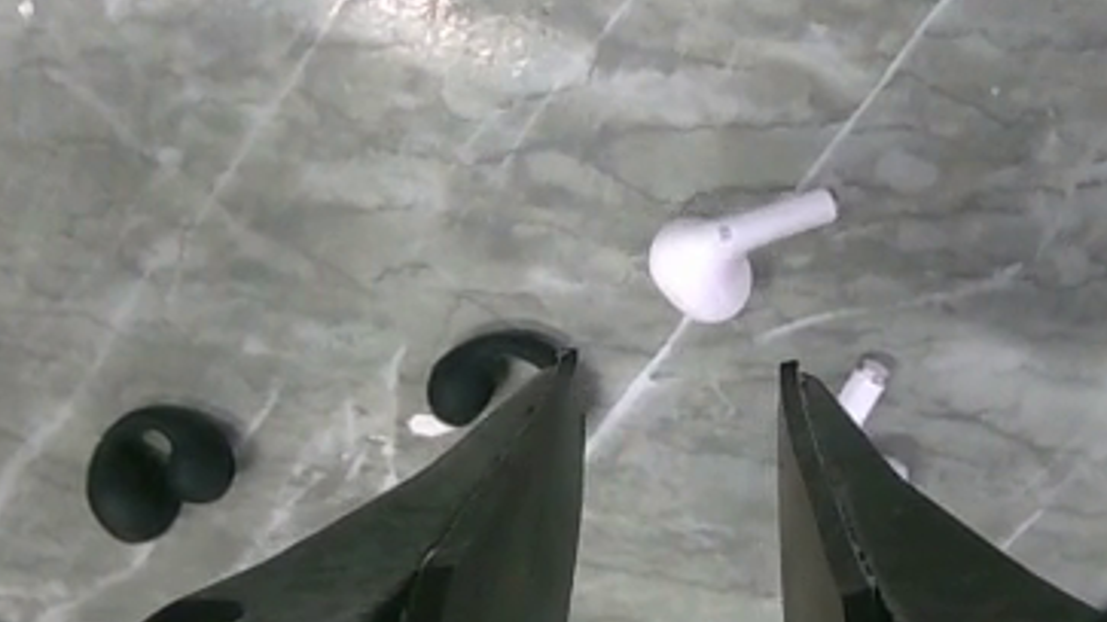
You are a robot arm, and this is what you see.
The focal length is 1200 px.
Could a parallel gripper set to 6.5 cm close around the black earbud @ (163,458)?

Yes.

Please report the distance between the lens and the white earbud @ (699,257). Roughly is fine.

In this image, the depth of the white earbud @ (699,257) is roughly 20 cm.

